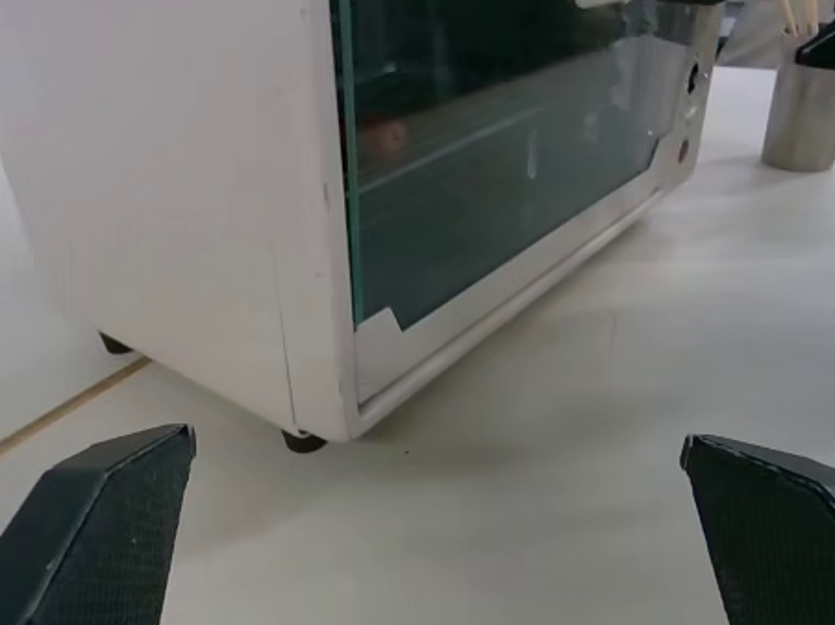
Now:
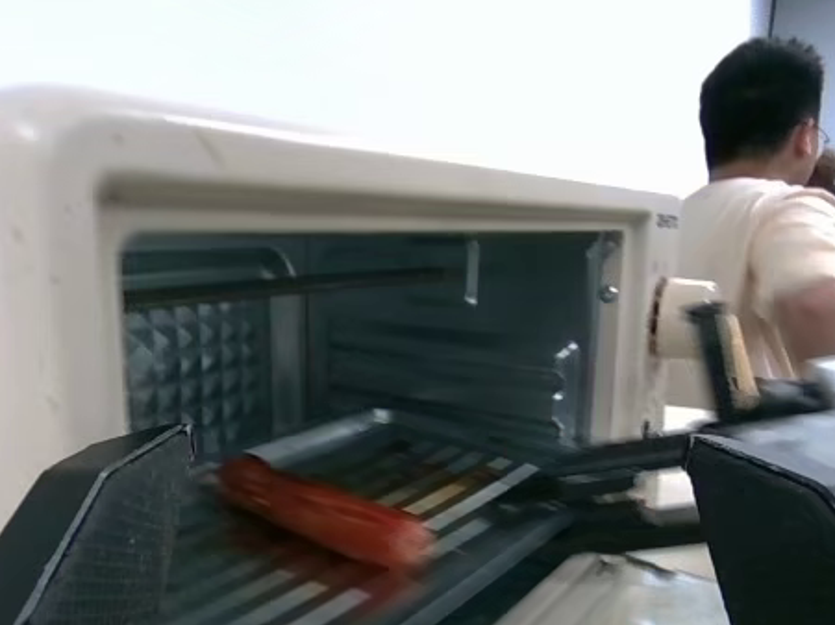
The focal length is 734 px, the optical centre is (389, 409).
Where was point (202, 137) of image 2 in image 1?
out of view
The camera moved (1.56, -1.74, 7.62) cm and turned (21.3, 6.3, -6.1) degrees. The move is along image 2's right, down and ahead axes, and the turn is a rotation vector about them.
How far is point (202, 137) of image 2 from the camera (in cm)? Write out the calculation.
Match in image 1: out of view, so can't triangulate
Depth ≈ 12.8 cm
